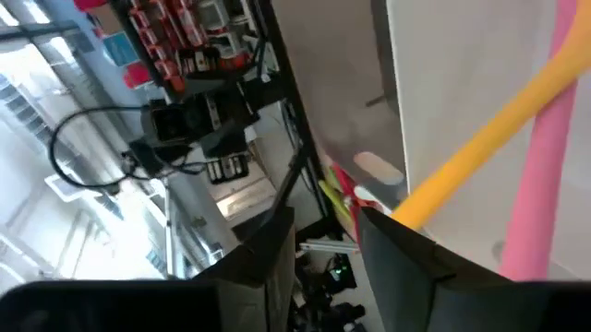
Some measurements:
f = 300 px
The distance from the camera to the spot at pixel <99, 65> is 3803 mm.
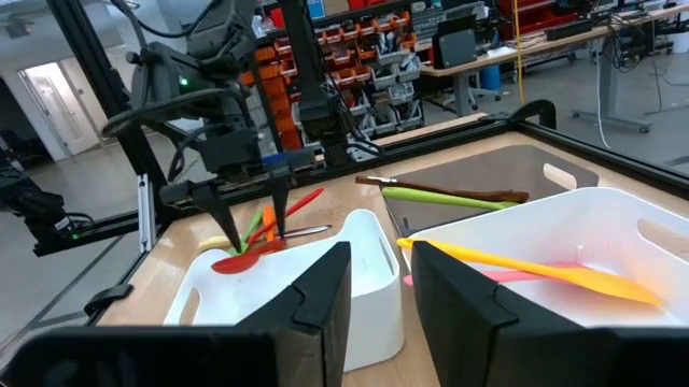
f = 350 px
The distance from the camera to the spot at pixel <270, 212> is 627 mm.
